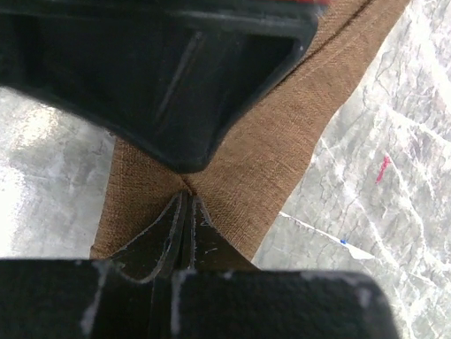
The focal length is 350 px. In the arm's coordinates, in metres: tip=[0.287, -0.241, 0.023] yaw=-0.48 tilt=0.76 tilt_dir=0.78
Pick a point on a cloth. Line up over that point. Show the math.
Cloth: pixel (262, 159)
Going straight down, the gripper lands at: (182, 195)
Error right in the picture ~ 0.038 m
Error up in the picture ~ 0.016 m
Picture right, in the arm's axes = (cos(yaw), sin(yaw)) = (cos(-0.48), sin(-0.48)) = (0.887, -0.462)
Picture up, in the arm's axes = (-sin(yaw), cos(yaw)) = (0.462, 0.887)
Move = error right * picture right + error up * picture up = 0.038 * (0.887, -0.462) + 0.016 * (0.462, 0.887) = (0.041, -0.003) m
Target = tip + move = (0.287, -0.241) + (0.041, -0.003) = (0.328, -0.244) m
Distance to move = sqrt(0.041**2 + (-0.003)**2) = 0.041 m
Lined up before the move (within 0.02 m)? 0.041 >= 0.02, so no
